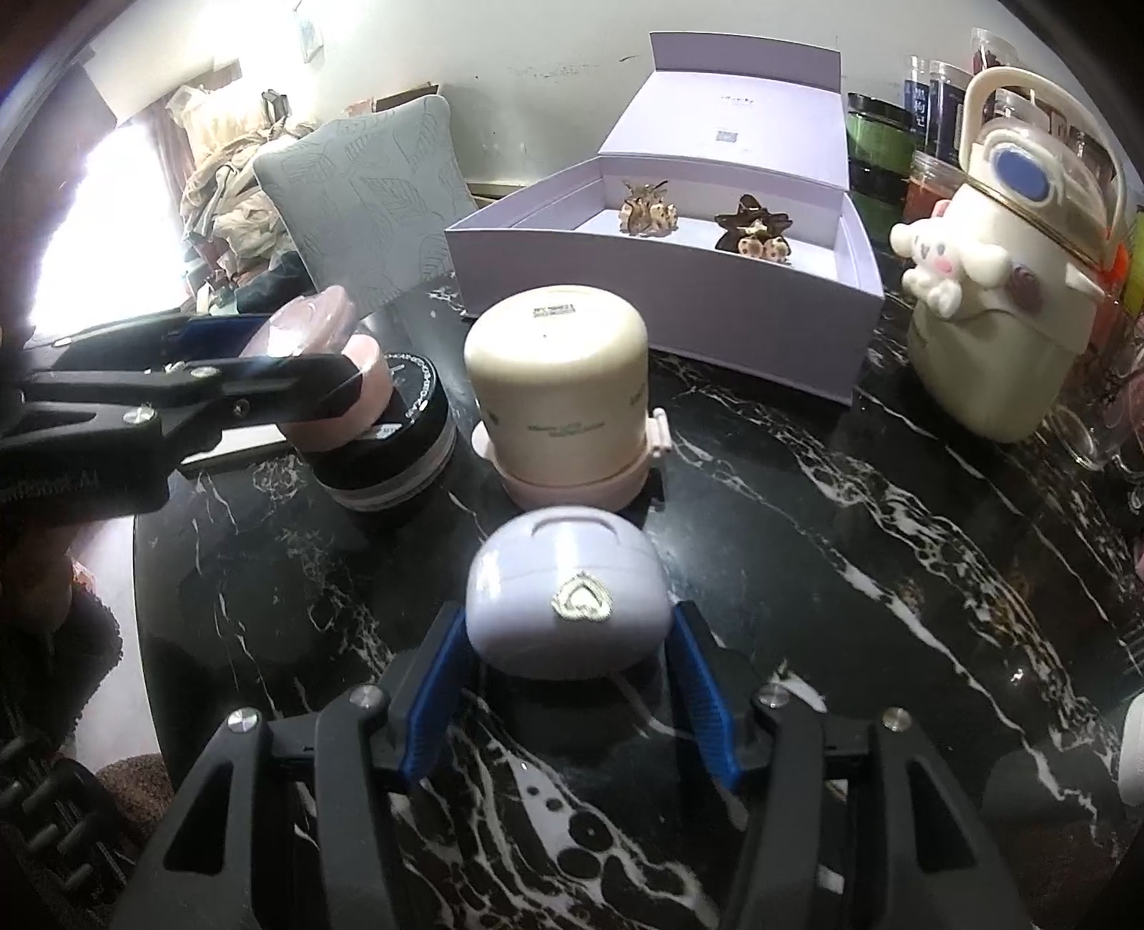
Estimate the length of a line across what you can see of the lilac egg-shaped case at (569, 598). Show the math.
Real size ~ 4.2 cm
Opposite edges: (569, 506), (569, 679)
Apparent size = 679 - 506 = 173 px
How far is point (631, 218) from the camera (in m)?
0.298
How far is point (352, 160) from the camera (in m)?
0.587
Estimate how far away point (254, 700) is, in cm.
12.1
